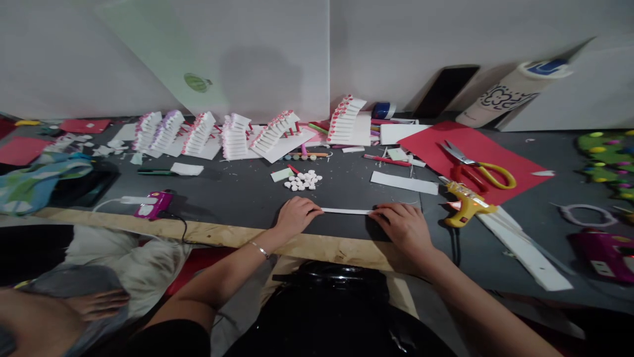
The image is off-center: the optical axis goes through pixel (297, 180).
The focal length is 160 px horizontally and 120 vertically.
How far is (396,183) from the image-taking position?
408 mm

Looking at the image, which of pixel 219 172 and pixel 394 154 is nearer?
pixel 394 154

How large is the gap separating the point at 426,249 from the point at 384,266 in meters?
0.107

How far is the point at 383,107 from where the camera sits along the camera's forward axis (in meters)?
0.481

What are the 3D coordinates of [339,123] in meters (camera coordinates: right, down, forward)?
(0.124, -0.227, 0.463)

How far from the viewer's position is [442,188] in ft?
1.281

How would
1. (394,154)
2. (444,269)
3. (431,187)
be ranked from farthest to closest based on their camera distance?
(394,154) > (431,187) > (444,269)

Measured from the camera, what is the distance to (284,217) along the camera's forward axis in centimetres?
35.6

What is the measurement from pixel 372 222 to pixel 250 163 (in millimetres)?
413

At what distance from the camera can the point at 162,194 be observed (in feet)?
1.501

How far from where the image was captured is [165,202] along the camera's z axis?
18.19 inches

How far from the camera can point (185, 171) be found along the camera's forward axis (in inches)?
18.76

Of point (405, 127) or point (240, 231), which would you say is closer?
point (240, 231)

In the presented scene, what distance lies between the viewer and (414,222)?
1.006 feet

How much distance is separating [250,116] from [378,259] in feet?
2.122

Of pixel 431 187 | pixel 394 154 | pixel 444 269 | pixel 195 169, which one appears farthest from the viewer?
pixel 195 169

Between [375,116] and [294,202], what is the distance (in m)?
0.447

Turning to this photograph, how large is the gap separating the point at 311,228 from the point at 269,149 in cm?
32.2

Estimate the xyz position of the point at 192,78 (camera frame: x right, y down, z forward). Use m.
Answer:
(-0.295, -0.383, 0.439)

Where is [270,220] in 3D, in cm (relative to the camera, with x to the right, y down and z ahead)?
(-6.9, 13.3, 40.1)

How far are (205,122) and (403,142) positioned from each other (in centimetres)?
62.2

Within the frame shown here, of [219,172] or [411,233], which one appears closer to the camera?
[411,233]

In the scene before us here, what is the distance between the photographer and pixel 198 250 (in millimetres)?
810
